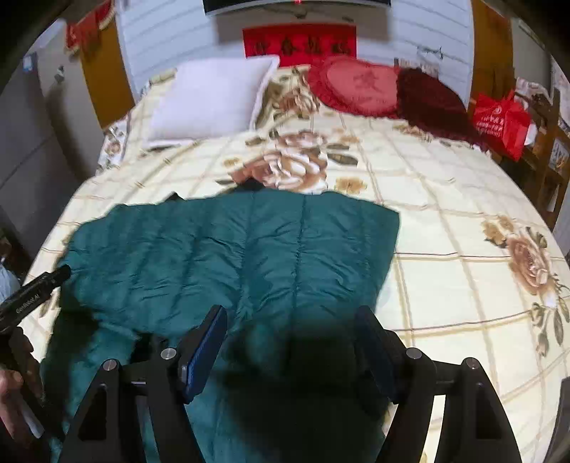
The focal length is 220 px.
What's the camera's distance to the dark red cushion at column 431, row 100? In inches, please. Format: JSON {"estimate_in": 25}
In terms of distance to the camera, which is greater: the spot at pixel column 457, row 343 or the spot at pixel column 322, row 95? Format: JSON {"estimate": "spot at pixel column 322, row 95"}
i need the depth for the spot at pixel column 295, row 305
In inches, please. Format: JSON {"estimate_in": 6}
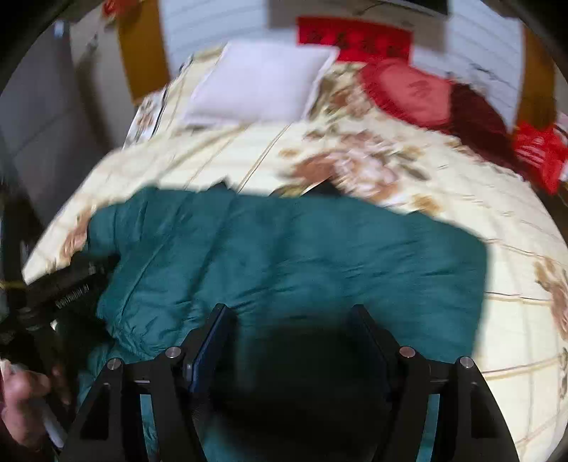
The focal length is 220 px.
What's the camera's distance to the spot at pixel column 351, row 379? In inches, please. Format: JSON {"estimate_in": 4}
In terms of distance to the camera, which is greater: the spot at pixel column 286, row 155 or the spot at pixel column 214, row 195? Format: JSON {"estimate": "spot at pixel column 286, row 155"}
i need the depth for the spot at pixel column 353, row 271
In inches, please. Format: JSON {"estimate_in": 5}
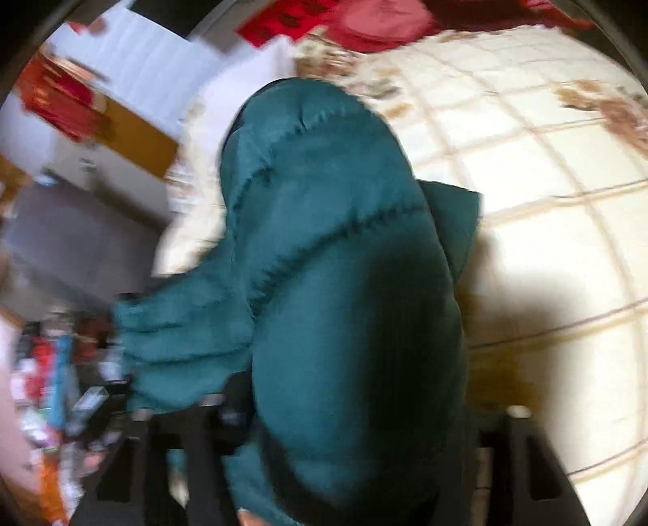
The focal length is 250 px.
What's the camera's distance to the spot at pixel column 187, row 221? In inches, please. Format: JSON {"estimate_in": 28}
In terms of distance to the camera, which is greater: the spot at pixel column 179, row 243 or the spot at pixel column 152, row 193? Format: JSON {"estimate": "spot at pixel column 152, row 193"}
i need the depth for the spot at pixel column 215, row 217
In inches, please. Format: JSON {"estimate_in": 21}
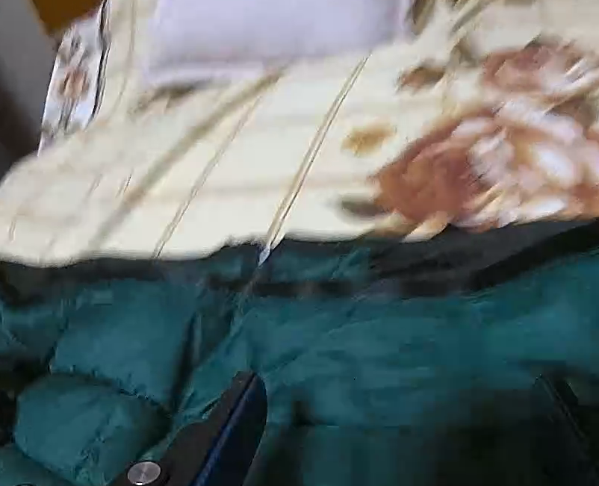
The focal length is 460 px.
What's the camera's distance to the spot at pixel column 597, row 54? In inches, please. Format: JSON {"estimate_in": 14}
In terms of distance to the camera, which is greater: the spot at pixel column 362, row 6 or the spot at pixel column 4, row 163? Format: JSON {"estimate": "spot at pixel column 4, row 163"}
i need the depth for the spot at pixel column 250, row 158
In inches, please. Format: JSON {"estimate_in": 16}
